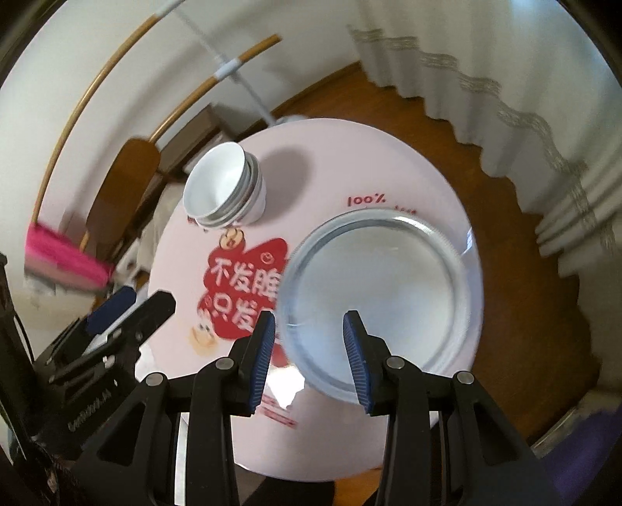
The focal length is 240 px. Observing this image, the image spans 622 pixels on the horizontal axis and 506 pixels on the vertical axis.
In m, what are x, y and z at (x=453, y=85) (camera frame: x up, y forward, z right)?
(0.687, 0.650, 0.595)

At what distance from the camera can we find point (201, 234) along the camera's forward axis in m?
0.406

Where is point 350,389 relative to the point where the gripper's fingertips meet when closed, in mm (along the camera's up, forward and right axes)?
(-96, 80, 43)

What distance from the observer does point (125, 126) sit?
1.001m

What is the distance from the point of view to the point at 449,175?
87.5 centimetres

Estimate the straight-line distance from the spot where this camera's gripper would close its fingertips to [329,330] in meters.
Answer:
0.134

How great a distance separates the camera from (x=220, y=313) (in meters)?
0.341

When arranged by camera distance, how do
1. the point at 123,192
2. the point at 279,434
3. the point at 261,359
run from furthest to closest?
the point at 123,192, the point at 279,434, the point at 261,359

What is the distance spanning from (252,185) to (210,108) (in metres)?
1.245

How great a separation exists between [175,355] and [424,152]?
118.7 cm

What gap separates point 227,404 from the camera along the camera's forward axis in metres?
0.067

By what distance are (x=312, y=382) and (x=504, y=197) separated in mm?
1047

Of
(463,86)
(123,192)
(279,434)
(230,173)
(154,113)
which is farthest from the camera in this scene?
(154,113)

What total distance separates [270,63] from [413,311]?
1570 millimetres

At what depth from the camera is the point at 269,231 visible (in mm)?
340

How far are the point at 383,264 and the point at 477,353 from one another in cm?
78.2

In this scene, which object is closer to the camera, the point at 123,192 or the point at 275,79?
the point at 123,192

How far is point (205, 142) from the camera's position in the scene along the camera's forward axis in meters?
1.067

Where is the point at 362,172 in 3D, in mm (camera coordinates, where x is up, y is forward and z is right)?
(112, 305, 76)

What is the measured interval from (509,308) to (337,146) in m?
0.869

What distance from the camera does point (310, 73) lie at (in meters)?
1.293

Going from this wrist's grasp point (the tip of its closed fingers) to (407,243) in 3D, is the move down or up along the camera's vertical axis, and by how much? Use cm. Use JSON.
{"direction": "up", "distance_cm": 4.9}

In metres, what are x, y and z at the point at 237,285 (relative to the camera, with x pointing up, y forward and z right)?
(-0.044, 0.340, -0.100)

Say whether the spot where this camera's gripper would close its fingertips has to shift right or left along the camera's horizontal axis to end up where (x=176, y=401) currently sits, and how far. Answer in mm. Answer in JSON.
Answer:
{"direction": "left", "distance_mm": 48}

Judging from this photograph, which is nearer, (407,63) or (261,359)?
(261,359)

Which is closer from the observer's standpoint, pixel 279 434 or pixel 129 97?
pixel 279 434

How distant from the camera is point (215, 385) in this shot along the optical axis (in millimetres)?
68
